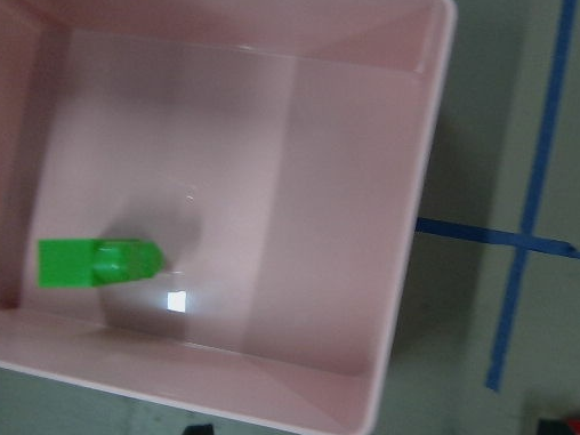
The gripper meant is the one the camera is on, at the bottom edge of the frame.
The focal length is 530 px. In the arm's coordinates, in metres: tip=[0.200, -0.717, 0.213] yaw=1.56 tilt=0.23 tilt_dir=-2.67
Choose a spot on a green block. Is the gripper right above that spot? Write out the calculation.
Green block: at (71, 263)
Where the gripper would land: (381, 376)
Error right in the image ≈ -0.192 m
Error up in the image ≈ 0.064 m
Image right, in the arm's axes = (cos(yaw), sin(yaw)) = (cos(1.56), sin(1.56)) = (0.011, 1.000)
Image up, in the arm's axes = (-sin(yaw), cos(yaw)) = (-1.000, 0.011)
Move = error right × image right + error up × image up = -0.192 × (0.011, 1.000) + 0.064 × (-1.000, 0.011) = (-0.066, -0.191) m
New position = tip + move = (0.200, -0.717) + (-0.066, -0.191) = (0.134, -0.908) m
Length of the move = √((-0.066)² + (-0.191)²) = 0.202 m
Lined up (within 0.02 m)? 0.202 ≥ 0.02, so no
